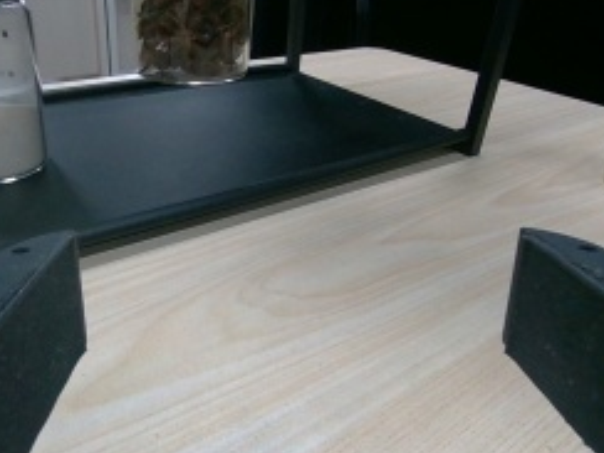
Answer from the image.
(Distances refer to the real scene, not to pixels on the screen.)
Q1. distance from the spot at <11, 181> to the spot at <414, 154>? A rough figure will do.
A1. Straight line: 24 cm.

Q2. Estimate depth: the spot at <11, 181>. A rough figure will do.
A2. I'd estimate 26 cm.

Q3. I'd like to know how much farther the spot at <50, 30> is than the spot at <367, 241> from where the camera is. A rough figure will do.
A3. The spot at <50, 30> is farther by 118 cm.

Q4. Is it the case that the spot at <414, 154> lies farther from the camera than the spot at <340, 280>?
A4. Yes.

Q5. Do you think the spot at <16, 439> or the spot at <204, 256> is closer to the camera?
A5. It looks like the spot at <16, 439> is nearer.

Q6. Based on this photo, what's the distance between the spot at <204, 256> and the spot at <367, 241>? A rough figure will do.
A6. Estimated: 8 cm.

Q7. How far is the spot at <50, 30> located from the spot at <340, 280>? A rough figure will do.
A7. Roughly 152 cm.

